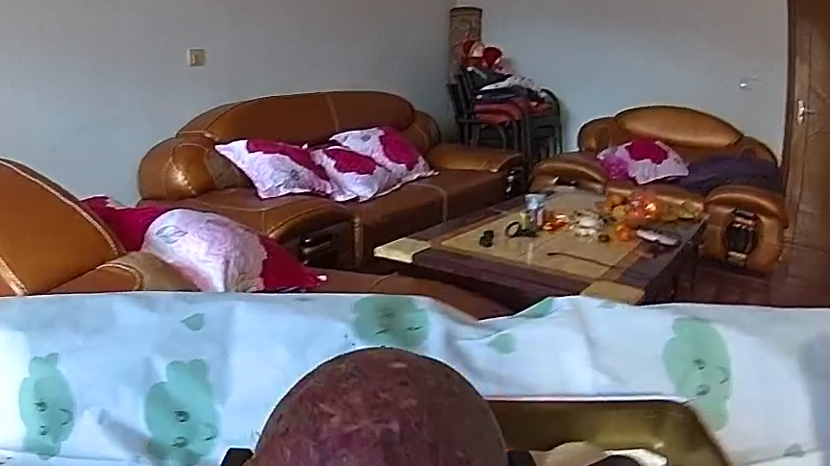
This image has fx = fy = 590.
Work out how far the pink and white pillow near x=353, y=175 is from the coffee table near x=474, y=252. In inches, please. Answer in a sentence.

In the real scene, the pink and white pillow near x=353, y=175 and the coffee table near x=474, y=252 are separated by 44.9 inches, point to point.

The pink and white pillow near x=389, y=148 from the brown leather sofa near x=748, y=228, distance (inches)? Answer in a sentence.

Going straight from the pink and white pillow near x=389, y=148 to the brown leather sofa near x=748, y=228 covers 79.4 inches.

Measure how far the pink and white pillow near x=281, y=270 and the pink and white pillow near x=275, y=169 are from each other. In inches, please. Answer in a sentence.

A straight line from the pink and white pillow near x=281, y=270 to the pink and white pillow near x=275, y=169 would be 39.3 inches long.

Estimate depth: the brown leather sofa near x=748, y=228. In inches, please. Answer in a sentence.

The depth at the brown leather sofa near x=748, y=228 is 106.4 inches.

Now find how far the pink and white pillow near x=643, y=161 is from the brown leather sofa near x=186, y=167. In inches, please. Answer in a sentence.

The distance from the brown leather sofa near x=186, y=167 to the pink and white pillow near x=643, y=161 is 99.4 inches.

